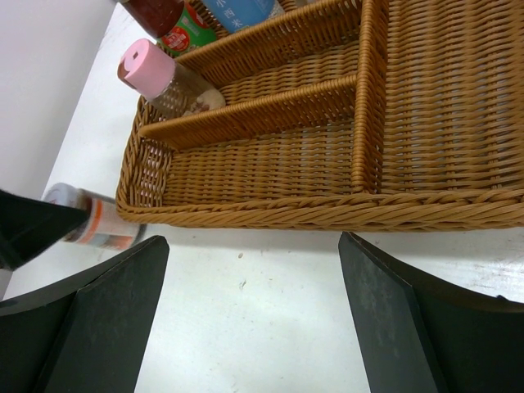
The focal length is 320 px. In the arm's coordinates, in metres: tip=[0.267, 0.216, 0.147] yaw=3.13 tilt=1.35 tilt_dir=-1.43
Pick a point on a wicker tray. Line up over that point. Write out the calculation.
Wicker tray: at (450, 175)
Going straight down, the gripper lands at: (350, 280)
Offset right in the image ≈ 0.082 m
Offset up in the image ≈ 0.060 m
Image right, in the arm's axes = (cos(yaw), sin(yaw)) = (cos(3.13), sin(3.13)) = (-1.000, 0.012)
Image up, in the arm's axes = (-sin(yaw), cos(yaw)) = (-0.012, -1.000)
Move = offset right · image right + offset up · image up = 0.082 · (-1.000, 0.012) + 0.060 · (-0.012, -1.000) = (-0.083, -0.059) m
New position = tip + move = (0.267, 0.216) + (-0.083, -0.059) = (0.184, 0.157) m
Distance to move = √((-0.083)² + (-0.059)²) = 0.102 m
Lined up to begin with (within 0.02 m)? 0.102 ≥ 0.02, so no
